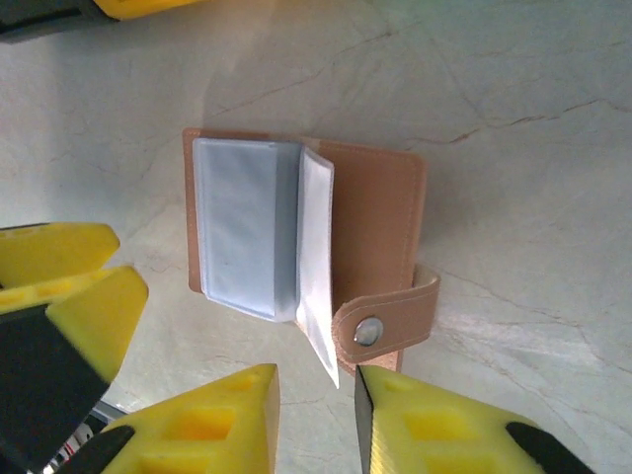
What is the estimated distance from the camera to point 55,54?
0.913 feet

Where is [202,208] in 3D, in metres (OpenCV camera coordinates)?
(-0.063, -0.017, 0.226)

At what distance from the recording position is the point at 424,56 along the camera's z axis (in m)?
0.158

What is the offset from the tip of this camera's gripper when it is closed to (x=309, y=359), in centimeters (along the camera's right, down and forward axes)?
(-0.3, 3.7, 13.7)

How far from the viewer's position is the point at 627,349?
0.148 metres

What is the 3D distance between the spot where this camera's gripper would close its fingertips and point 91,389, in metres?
0.085

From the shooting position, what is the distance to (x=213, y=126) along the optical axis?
0.729 feet

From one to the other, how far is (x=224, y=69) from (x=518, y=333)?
195 mm

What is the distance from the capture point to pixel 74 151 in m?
0.296

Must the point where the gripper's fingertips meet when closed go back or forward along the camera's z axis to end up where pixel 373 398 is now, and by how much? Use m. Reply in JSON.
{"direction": "back", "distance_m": 0.018}

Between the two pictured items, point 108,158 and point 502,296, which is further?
point 108,158

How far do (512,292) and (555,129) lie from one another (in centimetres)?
6.7

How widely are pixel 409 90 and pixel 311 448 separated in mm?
218

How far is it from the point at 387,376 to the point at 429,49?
134 millimetres

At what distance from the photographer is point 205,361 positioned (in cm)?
27.9

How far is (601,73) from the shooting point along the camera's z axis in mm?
132

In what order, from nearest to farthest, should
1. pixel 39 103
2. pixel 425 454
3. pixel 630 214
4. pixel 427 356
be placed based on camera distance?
pixel 425 454 < pixel 630 214 < pixel 427 356 < pixel 39 103

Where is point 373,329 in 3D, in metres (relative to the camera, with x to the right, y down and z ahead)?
(0.020, 0.029, 0.125)

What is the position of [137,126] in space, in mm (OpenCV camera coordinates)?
(-114, -73, 254)

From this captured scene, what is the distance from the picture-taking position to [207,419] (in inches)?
2.83

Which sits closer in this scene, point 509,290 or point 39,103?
point 509,290

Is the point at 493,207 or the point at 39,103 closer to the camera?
the point at 493,207

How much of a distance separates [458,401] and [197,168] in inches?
7.52

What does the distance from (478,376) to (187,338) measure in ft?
0.647

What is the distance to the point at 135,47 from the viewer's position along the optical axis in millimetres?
238

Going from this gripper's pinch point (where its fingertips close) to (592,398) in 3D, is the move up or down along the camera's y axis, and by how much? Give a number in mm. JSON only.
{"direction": "down", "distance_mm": 31}

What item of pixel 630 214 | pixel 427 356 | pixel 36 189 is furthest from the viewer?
pixel 36 189
